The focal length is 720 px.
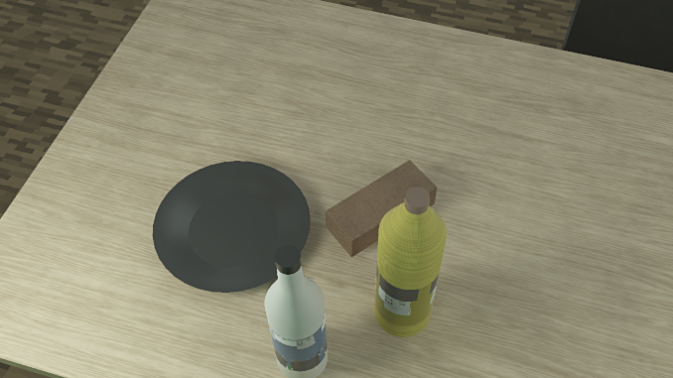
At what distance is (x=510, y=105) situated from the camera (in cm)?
135.7

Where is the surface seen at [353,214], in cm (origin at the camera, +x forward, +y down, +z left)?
(115.8, 4.2, -2.8)

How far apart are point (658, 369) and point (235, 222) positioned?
0.702 meters

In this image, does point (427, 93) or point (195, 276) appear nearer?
point (195, 276)

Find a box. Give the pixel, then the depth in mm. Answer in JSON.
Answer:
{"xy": [371, 205], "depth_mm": 1167}

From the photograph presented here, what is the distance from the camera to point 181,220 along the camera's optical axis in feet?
3.962

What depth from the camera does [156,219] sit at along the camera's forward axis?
1192 mm

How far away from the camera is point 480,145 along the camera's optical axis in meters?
1.302

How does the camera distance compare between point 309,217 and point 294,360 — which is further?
point 309,217

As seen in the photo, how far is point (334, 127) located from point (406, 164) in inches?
7.24

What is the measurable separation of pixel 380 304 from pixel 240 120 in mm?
489

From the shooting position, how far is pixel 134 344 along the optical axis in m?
1.089

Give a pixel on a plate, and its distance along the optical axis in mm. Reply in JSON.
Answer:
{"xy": [229, 225], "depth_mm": 1205}

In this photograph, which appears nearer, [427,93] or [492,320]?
[492,320]

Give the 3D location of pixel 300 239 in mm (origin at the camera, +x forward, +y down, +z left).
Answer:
(1169, 82, 59)

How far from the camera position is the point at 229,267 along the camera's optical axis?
115.9cm

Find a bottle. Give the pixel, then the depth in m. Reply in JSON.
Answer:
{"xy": [296, 318], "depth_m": 0.890}

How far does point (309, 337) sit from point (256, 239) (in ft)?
0.970

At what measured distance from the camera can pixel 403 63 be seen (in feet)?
4.676

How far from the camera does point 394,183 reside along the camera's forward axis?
46.98 inches
